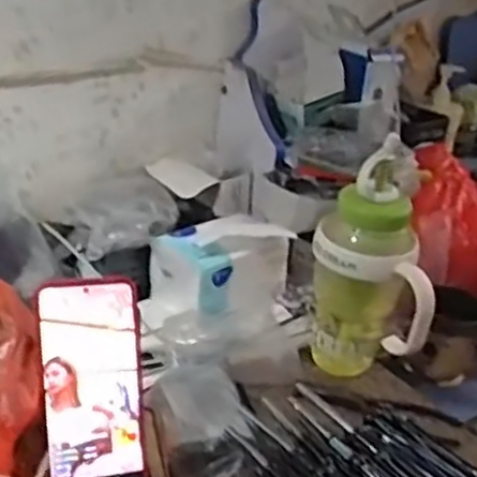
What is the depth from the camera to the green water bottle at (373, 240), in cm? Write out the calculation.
Edges: (394, 133), (391, 355)
Actual size across the view ~ 23.3 cm
Apparent size = sqrt((394 - 391)**2 + (355 - 133)**2) = 222 px
Focal length ~ 750 px
Distance = focal length * actual size / apparent size = 750 * 23.3 / 222 = 78.7 cm
